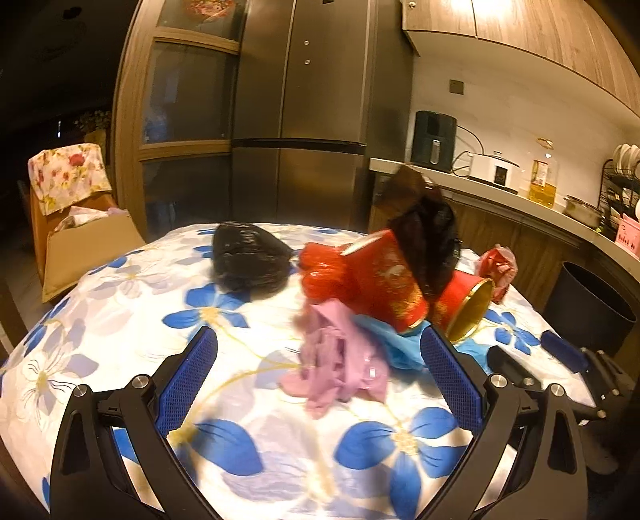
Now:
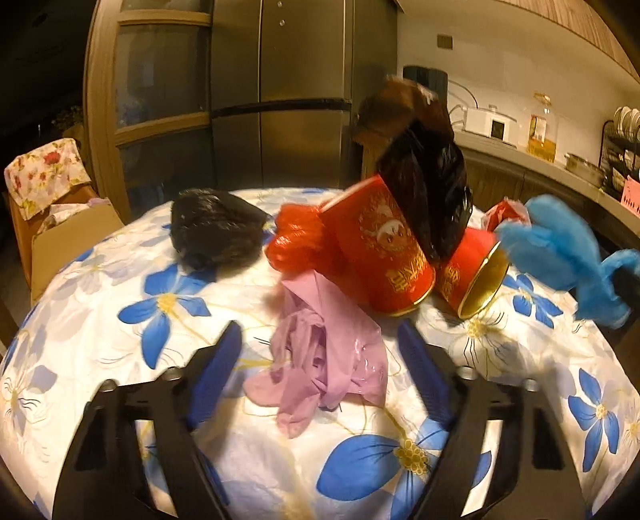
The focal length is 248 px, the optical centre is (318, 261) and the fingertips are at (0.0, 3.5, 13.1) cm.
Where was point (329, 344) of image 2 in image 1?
[348, 352]
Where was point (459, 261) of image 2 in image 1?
[447, 297]
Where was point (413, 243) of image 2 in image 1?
[412, 282]
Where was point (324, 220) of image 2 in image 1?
[345, 261]
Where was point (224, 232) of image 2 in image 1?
[263, 263]
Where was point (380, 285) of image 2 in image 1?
[385, 312]
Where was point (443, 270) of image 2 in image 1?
[435, 304]
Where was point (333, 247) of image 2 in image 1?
[351, 281]
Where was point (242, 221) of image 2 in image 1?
[275, 254]
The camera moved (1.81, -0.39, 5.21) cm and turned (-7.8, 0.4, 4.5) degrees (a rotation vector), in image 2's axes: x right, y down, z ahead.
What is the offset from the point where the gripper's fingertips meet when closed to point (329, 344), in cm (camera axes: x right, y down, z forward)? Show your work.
Same point in image 1: (348, 352)
Lens distortion: too large to triangulate
Depth by eye ≈ 12.4 cm
Right of the camera ≈ 0.6 cm
Down from the camera ≈ 4.3 cm
Offset = (right, down, depth) − fingertips = (0.6, 4.3, 12.4) − (0.0, 3.5, 13.1) = (0.6, 0.8, -0.7) cm
Between the fingers? yes
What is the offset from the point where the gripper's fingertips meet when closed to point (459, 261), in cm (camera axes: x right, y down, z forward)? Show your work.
Same point in image 1: (447, 297)
Lens distortion: too large to triangulate
Depth by eye ≈ 16.7 cm
Right of the camera ≈ 10.7 cm
Down from the camera ≈ 0.0 cm
Offset = (right, down, depth) − fingertips = (10.7, 0.0, 16.7) − (0.0, 3.5, 13.1) = (10.7, -3.5, 3.6) cm
Between the fingers? no
